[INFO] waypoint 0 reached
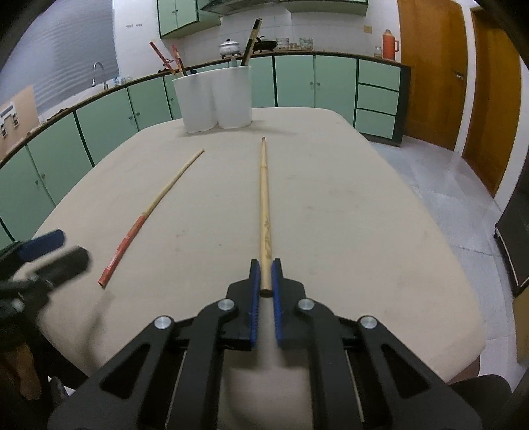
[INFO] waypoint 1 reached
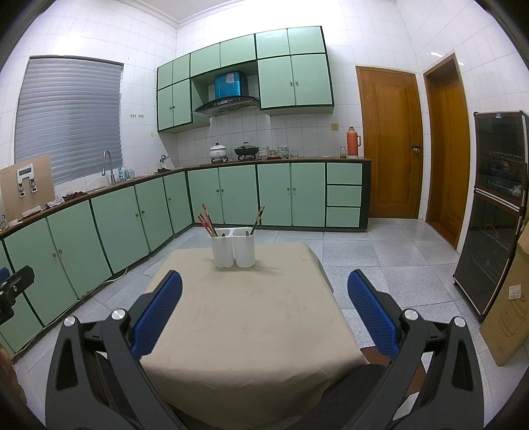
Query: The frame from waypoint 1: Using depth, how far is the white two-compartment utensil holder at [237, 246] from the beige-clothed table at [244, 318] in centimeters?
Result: 26.2 cm
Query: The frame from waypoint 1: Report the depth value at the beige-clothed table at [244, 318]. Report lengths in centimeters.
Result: 46.0 cm
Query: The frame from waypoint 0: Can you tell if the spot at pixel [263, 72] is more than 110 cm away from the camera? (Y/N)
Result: Y
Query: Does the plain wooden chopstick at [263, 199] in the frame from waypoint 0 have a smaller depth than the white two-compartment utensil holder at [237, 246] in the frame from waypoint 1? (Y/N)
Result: Y
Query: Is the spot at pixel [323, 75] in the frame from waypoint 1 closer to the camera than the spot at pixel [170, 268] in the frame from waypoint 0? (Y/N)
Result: N
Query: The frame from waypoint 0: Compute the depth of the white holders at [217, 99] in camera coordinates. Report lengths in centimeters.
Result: 33.6 cm
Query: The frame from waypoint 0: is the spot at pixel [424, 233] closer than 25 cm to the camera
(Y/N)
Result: Y
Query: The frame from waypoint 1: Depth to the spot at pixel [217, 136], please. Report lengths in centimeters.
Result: 270.7 cm
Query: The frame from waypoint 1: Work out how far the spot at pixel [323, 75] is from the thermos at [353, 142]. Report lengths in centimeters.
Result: 80.8 cm
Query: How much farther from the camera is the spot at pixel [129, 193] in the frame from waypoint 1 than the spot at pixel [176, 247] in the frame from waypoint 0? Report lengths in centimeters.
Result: 139.8 cm
